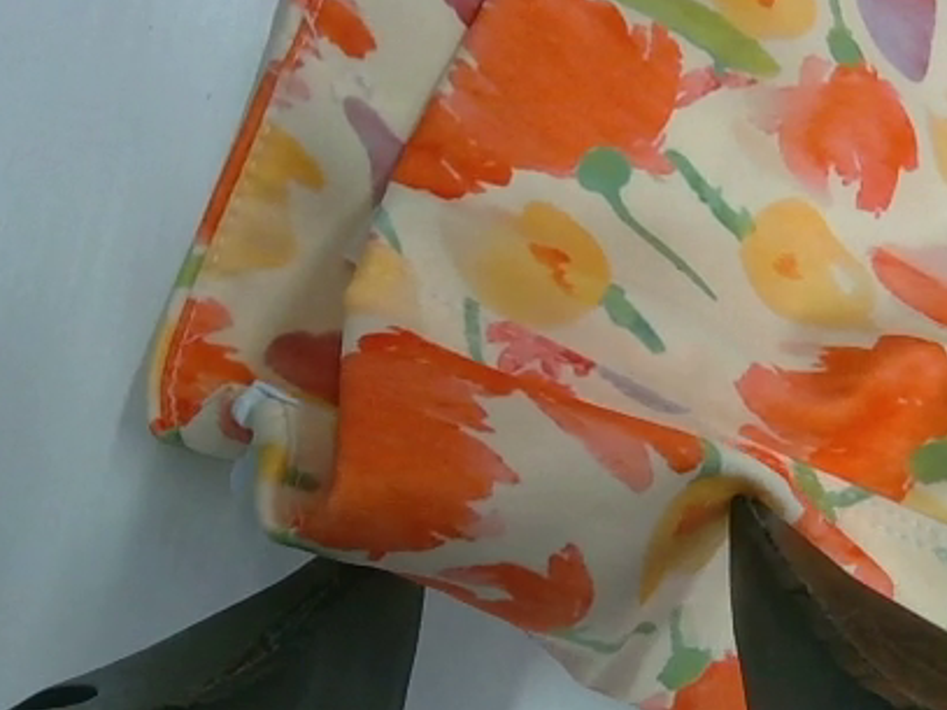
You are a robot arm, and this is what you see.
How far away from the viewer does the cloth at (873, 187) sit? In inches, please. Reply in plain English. From the viewpoint of this photo, the cloth is 7.0 inches away.
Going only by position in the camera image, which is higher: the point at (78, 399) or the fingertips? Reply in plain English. In the camera image, the point at (78, 399) appears higher than the fingertips.
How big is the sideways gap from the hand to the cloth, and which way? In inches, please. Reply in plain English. The left/right displacement of the cloth relative to the tool tip is 2.3 inches right.
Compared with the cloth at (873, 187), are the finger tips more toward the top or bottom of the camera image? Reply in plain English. The finger tips are nearer the bottom of the camera image than the cloth at (873, 187).
